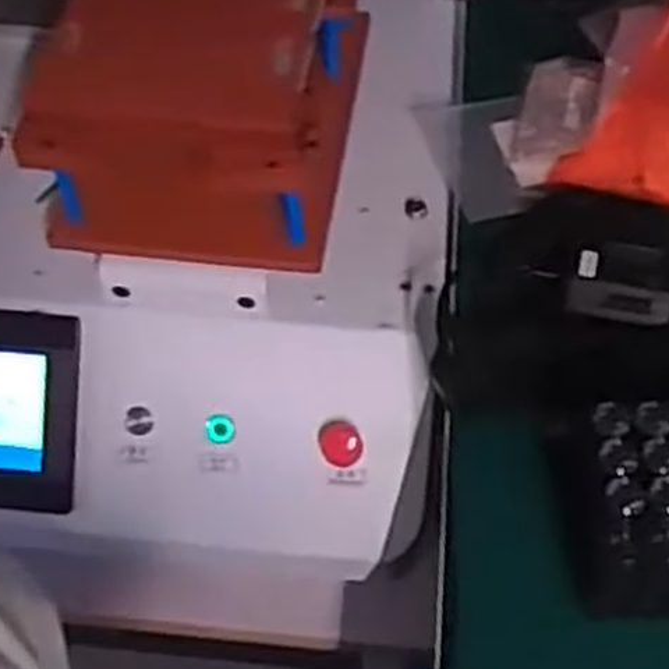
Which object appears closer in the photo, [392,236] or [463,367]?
[463,367]

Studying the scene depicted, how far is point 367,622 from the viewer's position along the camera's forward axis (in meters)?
0.823

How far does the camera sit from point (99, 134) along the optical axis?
0.658 metres

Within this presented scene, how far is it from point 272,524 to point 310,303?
0.159 meters

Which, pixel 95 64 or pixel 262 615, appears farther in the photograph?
pixel 262 615

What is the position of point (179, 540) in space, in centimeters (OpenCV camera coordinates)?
(-11.0, 14.6, 78.5)

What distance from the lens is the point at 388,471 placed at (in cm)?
76.2

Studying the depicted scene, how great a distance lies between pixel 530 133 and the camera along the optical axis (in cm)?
80.3

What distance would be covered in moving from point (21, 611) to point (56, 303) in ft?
1.251

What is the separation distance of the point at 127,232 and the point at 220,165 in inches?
3.47

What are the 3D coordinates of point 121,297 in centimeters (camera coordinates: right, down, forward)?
(-14.7, -2.6, 76.2)

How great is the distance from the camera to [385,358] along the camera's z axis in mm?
756

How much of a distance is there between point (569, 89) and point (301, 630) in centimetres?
46.1

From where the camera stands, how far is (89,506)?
30.69 inches

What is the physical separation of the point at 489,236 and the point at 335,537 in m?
0.241

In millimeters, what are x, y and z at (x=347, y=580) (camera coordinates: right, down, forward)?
(10, 183, 813)

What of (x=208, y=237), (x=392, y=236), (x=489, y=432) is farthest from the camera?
(x=392, y=236)

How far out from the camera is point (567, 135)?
78.9 centimetres

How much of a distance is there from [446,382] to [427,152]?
0.211m

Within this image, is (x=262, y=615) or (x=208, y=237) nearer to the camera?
(x=208, y=237)

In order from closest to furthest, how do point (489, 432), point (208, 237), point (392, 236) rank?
point (489, 432) < point (208, 237) < point (392, 236)

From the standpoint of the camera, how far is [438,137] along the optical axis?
83.9 cm

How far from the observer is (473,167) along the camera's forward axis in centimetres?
82.0
